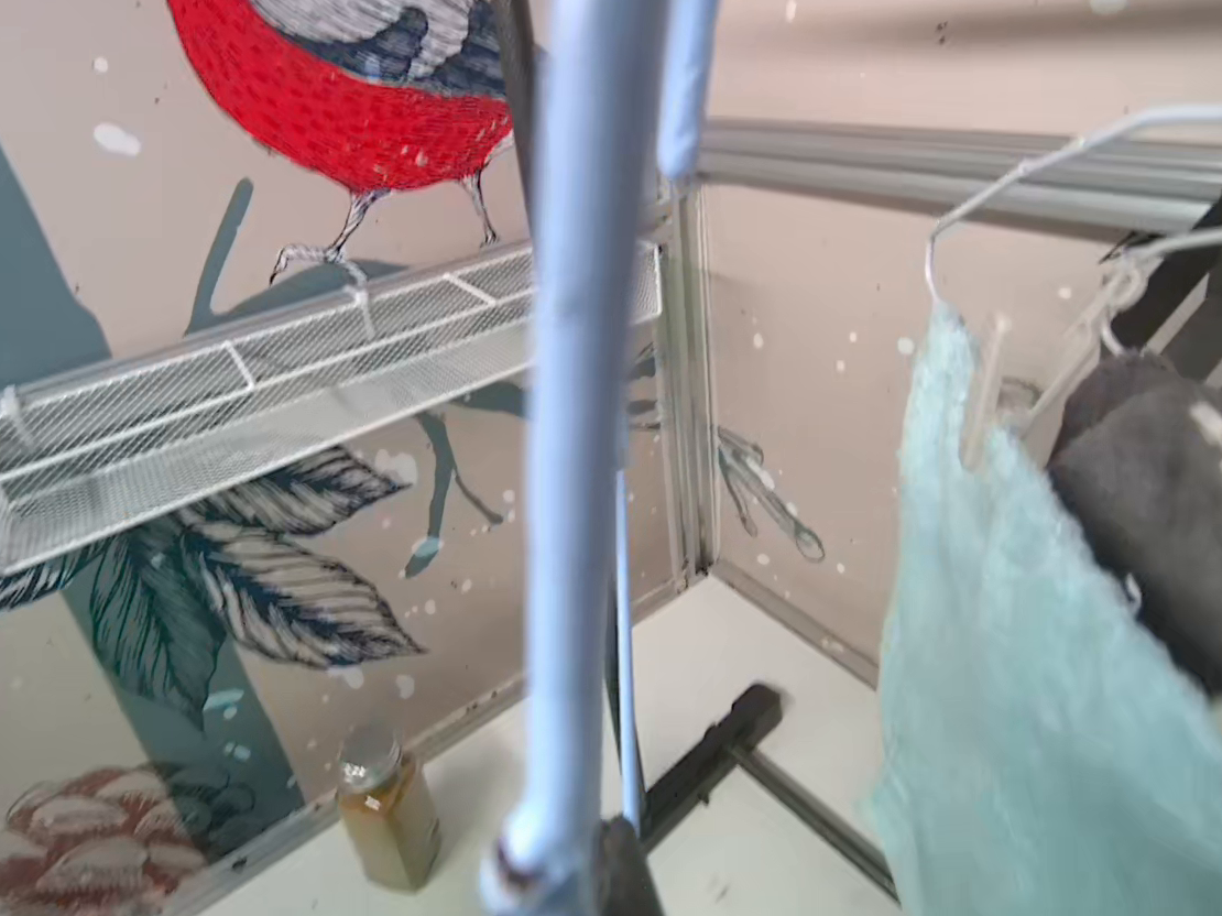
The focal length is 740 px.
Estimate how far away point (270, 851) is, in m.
0.640
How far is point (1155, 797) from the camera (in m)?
0.176
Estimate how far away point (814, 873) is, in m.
0.519
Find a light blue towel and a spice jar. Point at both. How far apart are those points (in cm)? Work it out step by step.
Light blue towel: at (1087, 887), depth ≈ 21.0 cm
Spice jar: at (382, 795), depth ≈ 51.2 cm
Difference across the image ≈ 30.2 cm
Depth difference = 51.2 − 21.0 = 30.2 cm
Straight-line distance = √(difference across the image² + depth difference²) = √(30.2² + 30.2²) = 42.7 cm
